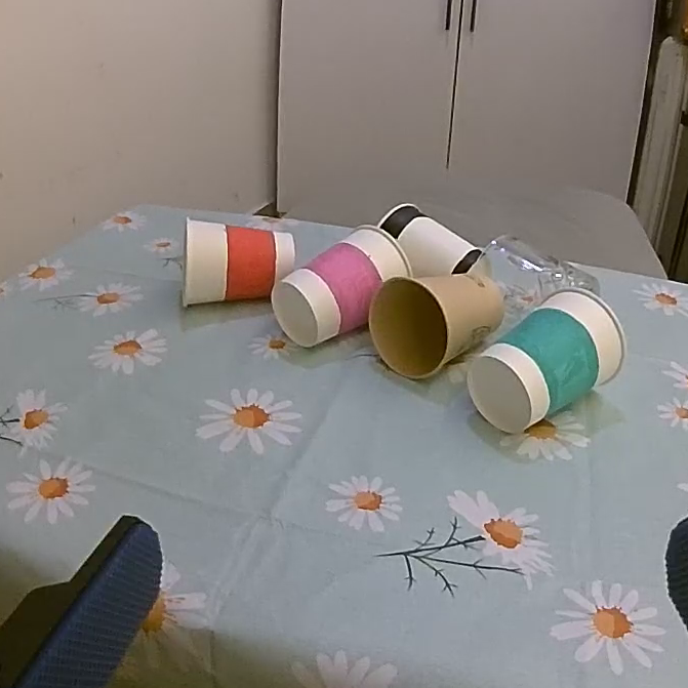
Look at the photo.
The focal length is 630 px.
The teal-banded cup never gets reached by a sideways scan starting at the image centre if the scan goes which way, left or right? left
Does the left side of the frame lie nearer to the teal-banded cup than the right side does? no
